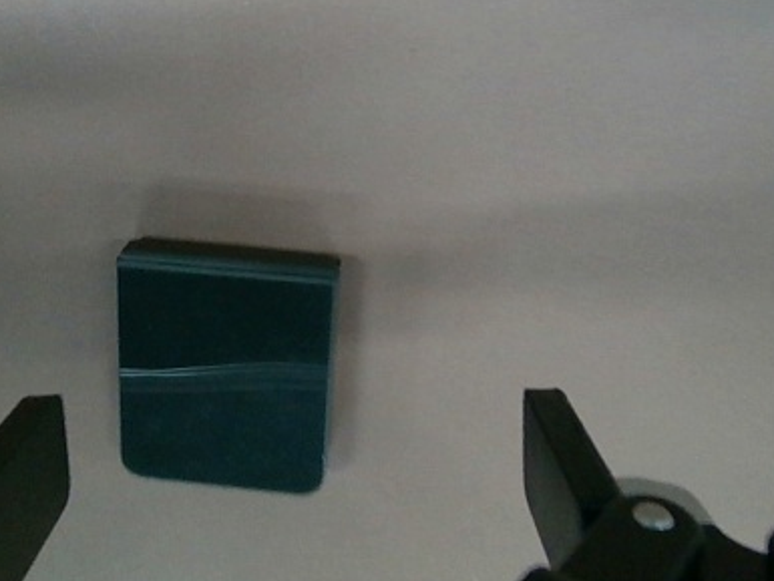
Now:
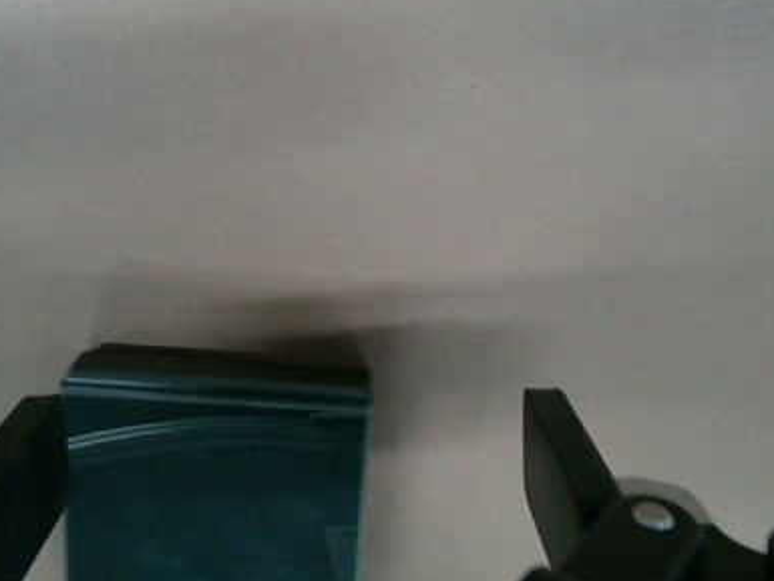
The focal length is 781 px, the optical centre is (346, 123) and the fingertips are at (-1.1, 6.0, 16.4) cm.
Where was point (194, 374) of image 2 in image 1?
[212, 258]
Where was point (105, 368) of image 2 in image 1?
[147, 252]
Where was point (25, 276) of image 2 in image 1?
[89, 185]
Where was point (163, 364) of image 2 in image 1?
[190, 251]
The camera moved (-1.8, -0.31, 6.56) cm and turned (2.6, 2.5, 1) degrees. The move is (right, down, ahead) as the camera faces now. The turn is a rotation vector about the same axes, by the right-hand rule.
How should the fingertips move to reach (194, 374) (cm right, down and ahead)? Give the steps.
In image 1: (212, 258)
Lens distortion: small
Corrected for the turn = (212, 258) rotated by (-2.6, -2.5, -1) degrees = (178, 299)
Parallax in y = 299 − 374 = -75 px
Pixels from centre = 299 − 123 = 176 px
Depth = (focal length × move down − pixels from centre × move ahead) ÷ parallax = (781 × (-0.31) − 176 × 6.56) ÷ (-75) = (-242.11 − 1154.56) ÷ (-75) = -1396.67 ÷ (-75) = 18.6 cm
Right of the camera = (x − centre x) × depth ÷ focal length = (194 − 346) × 18.6 ÷ 781 = -3.6 cm
Down from the camera = (y − centre y) × depth ÷ focal length = (374 − 123) × 18.6 ÷ 781 = 6.0 cm
Offset = (right, down, depth) − fingertips = (-3.6, 6.0, 18.6) − (-1.1, 6.0, 16.4) = (-2.5, 0.0, 2.2) cm
Between the fingers? no
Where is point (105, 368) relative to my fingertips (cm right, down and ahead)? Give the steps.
In image 1: (147, 252)
Lens distortion: small
Corrected for the turn = (147, 252) rotated by (-2.6, -2.5, -1) degrees = (111, 294)
Parallax in y = 294 − 368 = -74 px
Pixels from centre = 294 − 123 = 171 px
Depth = (focal length × move down − pixels from centre × move ahead) ÷ parallax = (781 × (-0.31) − 171 × 6.56) ÷ (-74) = (-242.11 − 1121.76) ÷ (-74) = -1363.87 ÷ (-74) = 18.4 cm
Right of the camera = (x − centre x) × depth ÷ focal length = (105 − 346) × 18.4 ÷ 781 = -5.7 cm
Down from the camera = (y − centre y) × depth ÷ focal length = (368 − 123) × 18.4 ÷ 781 = 5.8 cm
Offset = (right, down, depth) − fingertips = (-5.7, 5.8, 18.4) − (-1.1, 6.0, 16.4) = (-4.6, -0.2, 2.0) cm
Between the fingers? no
